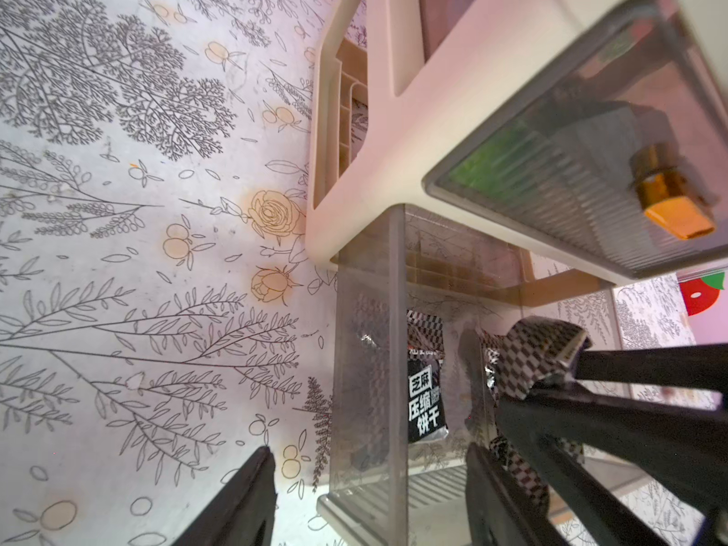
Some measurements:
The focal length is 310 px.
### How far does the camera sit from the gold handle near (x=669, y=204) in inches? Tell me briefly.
4.0 in.

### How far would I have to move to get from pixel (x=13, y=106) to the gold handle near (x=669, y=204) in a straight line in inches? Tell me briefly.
~9.8 in

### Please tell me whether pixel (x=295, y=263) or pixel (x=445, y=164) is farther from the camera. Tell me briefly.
My answer is pixel (x=295, y=263).

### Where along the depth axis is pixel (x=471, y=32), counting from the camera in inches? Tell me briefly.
Somewhere near 3.1 in.

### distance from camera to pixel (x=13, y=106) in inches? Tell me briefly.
I'd say 5.1 in.

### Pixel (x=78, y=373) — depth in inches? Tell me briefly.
Maybe 4.5 in.

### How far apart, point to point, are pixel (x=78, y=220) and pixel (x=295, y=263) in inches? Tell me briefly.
About 3.5 in.

